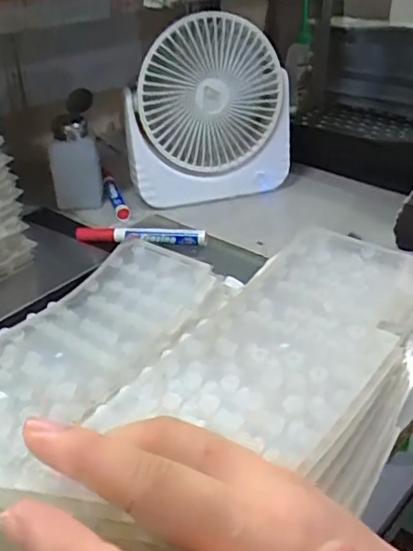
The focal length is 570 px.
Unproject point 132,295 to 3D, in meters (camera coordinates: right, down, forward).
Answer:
(-0.057, 0.016, 0.436)

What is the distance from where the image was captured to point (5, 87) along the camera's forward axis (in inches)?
32.52

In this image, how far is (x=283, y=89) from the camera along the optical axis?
662 millimetres

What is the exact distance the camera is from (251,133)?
26.96 inches

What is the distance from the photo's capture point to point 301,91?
3.402ft

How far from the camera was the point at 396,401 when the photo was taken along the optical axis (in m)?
0.360

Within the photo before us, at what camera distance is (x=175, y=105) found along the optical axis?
66.2 centimetres

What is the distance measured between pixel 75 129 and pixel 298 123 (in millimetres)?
309

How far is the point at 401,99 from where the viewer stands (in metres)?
0.847

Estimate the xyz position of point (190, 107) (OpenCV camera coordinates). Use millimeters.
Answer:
(-19, -193, 667)

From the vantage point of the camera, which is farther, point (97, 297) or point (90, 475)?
point (97, 297)

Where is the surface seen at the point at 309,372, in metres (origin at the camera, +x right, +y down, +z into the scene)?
(0.059, 0.056, 0.323)

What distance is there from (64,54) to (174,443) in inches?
31.39

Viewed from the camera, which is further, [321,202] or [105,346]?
[321,202]

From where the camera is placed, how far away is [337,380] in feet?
1.047

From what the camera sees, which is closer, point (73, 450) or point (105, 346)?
point (73, 450)

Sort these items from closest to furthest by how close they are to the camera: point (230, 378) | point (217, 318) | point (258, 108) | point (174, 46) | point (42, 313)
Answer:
point (230, 378), point (217, 318), point (42, 313), point (174, 46), point (258, 108)

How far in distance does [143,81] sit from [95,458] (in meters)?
0.539

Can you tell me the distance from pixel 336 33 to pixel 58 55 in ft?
1.408

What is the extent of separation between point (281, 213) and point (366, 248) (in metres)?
0.259

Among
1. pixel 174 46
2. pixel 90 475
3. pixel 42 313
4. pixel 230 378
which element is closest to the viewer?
pixel 90 475

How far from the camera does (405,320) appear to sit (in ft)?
1.232

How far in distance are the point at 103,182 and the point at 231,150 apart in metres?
0.168
